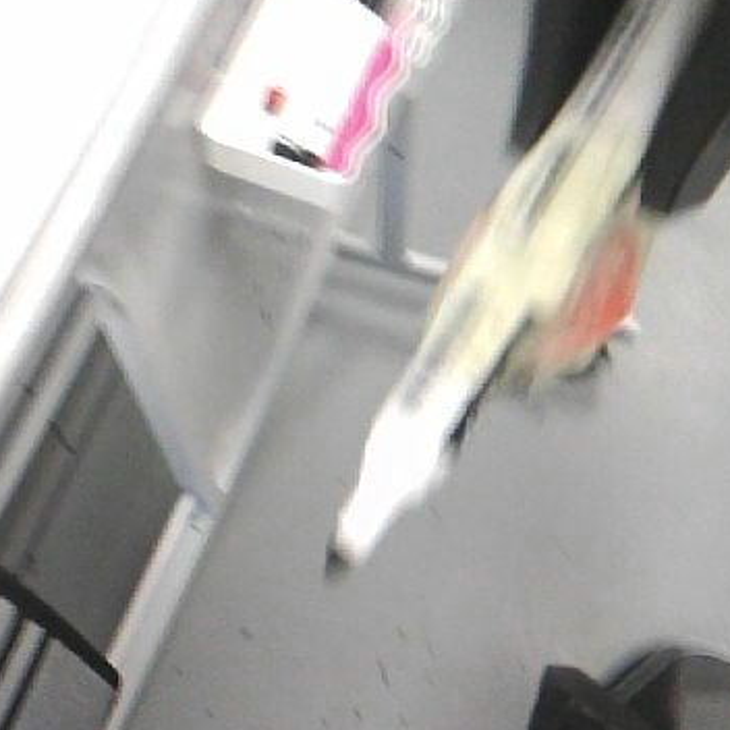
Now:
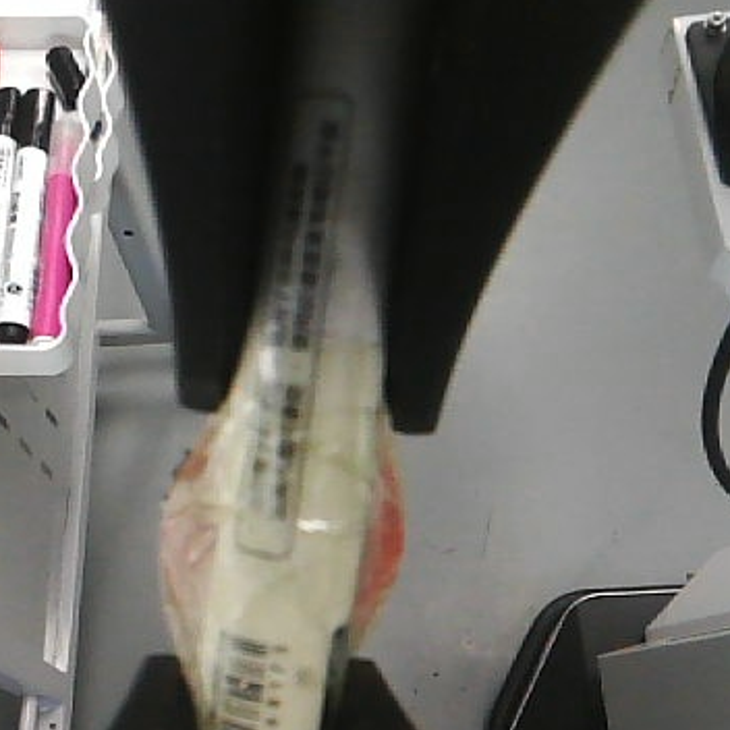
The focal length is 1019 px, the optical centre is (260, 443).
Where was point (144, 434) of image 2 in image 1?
[336, 349]
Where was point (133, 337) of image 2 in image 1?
[361, 257]
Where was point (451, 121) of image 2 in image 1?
moved
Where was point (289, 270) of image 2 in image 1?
moved
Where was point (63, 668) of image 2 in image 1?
[221, 488]
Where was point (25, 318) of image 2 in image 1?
[322, 152]
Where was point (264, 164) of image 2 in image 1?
moved
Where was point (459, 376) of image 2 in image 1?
[650, 397]
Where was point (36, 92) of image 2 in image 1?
out of view
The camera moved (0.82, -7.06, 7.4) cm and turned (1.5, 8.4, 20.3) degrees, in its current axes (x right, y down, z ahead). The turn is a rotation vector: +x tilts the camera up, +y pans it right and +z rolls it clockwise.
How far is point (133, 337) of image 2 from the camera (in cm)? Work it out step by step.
Same point in image 1: (361, 257)
Lens distortion: small
Without the rotation = (361, 257) rotated by (-1.5, -8.4, -20.3) degrees = (148, 287)
Shift in y = 287 - 337 = -50 px
Pixels from centre = 287 - 443 = -156 px
Depth = (focal length * move down - pixels from centre * move ahead) / shift = (1019 * (-7.06) - (-156) * 7.4) / (-50) = (-7194.14 - (-1154.4)) / (-50) = -6039.74 / (-50) = 120.8 cm
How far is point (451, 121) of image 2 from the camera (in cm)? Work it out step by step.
Same point in image 1: it moved, so can't triangulate
Estimated depth ~ 8.3 cm
